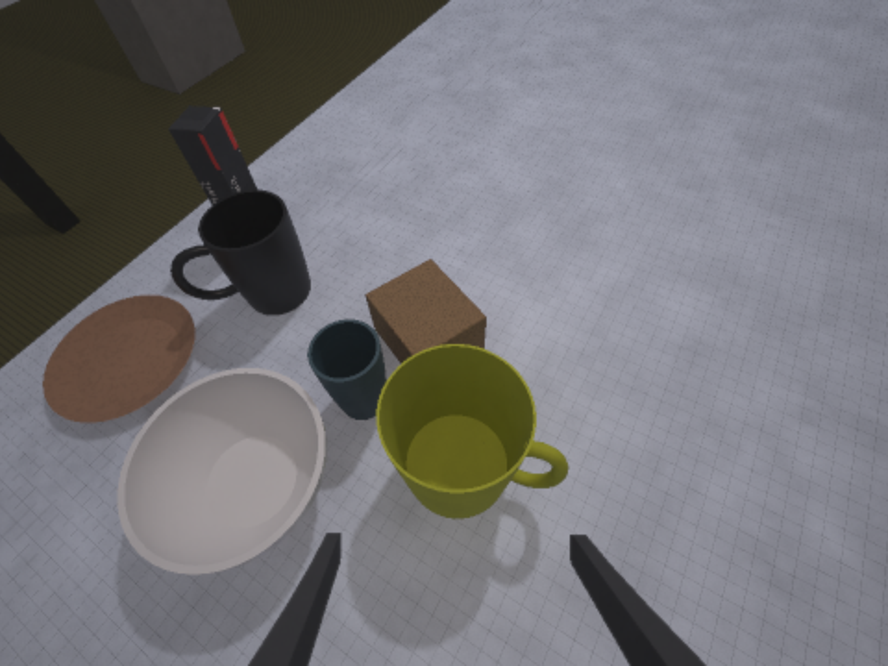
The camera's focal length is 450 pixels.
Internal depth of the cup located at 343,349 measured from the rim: 7.7 centimetres
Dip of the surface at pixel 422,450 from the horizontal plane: 1°
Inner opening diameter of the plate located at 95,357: 13.6 centimetres
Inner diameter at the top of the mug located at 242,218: 7.1 centimetres
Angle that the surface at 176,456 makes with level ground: 55°
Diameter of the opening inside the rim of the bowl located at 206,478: 13.2 centimetres
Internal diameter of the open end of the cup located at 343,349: 4.8 centimetres
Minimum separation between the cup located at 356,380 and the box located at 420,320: 1.9 centimetres
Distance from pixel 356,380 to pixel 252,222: 22.0 centimetres
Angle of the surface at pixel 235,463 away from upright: 90°
